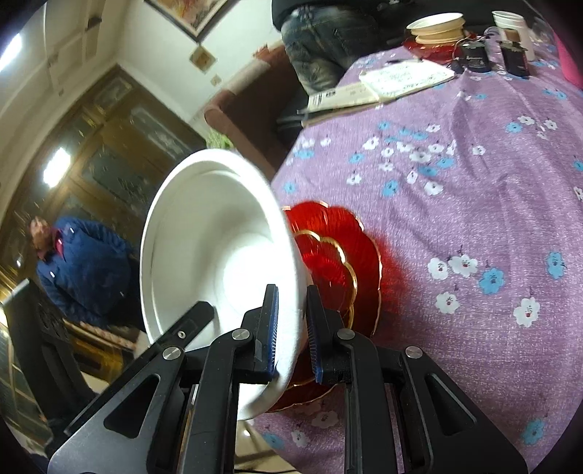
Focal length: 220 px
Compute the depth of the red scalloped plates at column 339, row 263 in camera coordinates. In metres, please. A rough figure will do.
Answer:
About 0.18 m.
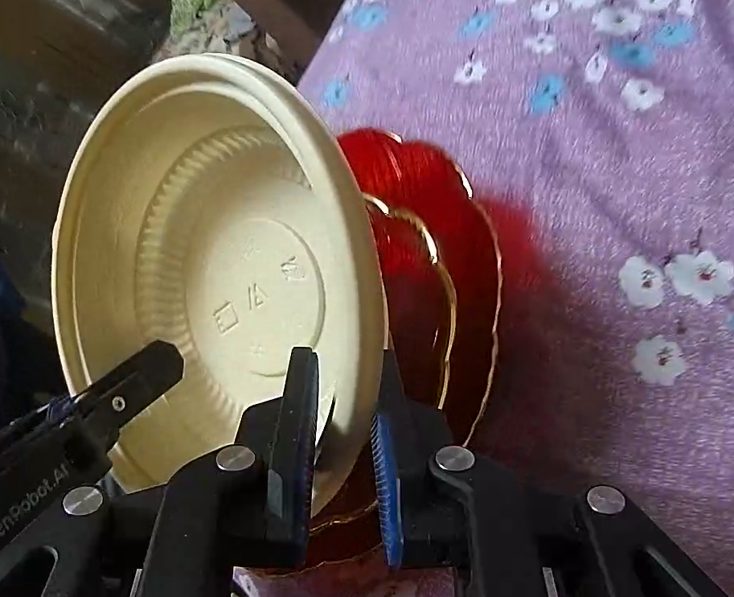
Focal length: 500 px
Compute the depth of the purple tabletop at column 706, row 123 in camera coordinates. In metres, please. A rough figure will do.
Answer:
About 0.16 m.
